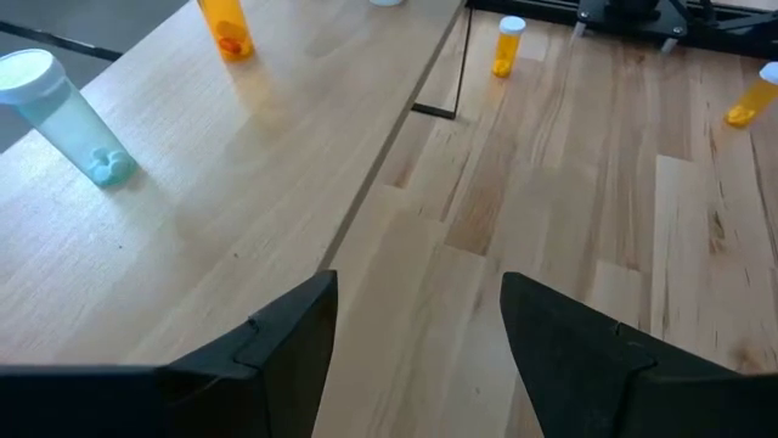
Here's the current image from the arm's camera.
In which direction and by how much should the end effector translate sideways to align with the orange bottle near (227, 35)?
left: 0.113 m
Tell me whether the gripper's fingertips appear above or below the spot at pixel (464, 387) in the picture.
above
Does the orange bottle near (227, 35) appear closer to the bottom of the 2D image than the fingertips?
no
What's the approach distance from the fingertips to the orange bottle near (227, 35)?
roughly 0.173 m
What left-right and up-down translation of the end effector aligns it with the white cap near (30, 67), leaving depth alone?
left: 0.155 m, up: 0.060 m
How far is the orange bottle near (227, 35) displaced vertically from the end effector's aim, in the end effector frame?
up: 0.082 m
